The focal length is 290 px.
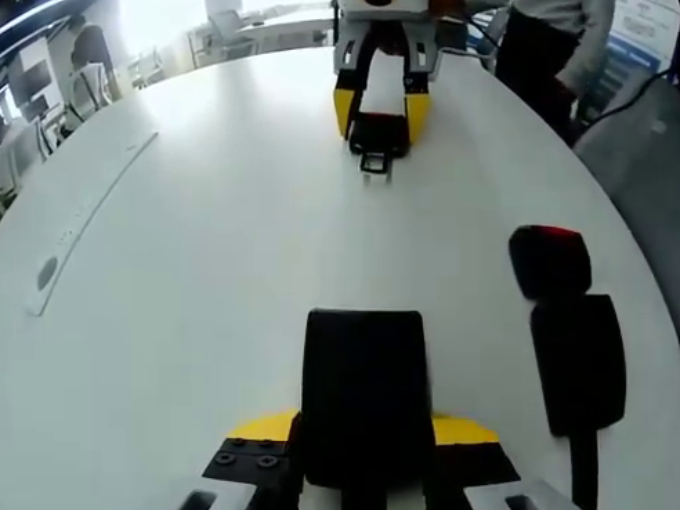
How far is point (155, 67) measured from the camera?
264.1cm

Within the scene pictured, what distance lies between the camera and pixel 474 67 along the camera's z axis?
490 mm

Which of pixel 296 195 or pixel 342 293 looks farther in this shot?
pixel 296 195

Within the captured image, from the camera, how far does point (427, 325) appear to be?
15.1 centimetres

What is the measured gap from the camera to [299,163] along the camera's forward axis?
9.83 inches

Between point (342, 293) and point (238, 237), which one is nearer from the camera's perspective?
point (342, 293)

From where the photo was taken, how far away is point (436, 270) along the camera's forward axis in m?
0.17

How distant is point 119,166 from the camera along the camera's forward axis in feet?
0.98

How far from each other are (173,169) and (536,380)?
0.36m

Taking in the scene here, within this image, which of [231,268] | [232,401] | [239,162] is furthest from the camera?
[239,162]

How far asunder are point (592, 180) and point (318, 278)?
0.33 m

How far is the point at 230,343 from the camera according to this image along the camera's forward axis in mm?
150

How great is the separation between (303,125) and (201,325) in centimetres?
23.6

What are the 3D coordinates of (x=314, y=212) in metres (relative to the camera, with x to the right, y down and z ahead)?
(-0.018, -0.031, 0.209)

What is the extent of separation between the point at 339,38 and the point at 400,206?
0.18 meters

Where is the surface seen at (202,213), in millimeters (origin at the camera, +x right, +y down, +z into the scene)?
(-112, -35, 218)

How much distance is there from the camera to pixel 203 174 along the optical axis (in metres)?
0.25

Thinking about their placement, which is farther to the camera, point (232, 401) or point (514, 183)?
point (514, 183)

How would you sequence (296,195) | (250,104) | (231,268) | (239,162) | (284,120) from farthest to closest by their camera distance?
(250,104) > (284,120) > (239,162) > (296,195) > (231,268)

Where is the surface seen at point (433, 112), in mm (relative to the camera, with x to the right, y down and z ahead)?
(111, -176, 315)

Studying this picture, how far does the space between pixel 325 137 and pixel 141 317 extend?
0.23 m

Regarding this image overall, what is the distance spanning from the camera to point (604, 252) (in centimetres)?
17.5

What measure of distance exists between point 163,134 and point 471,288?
16.57 inches
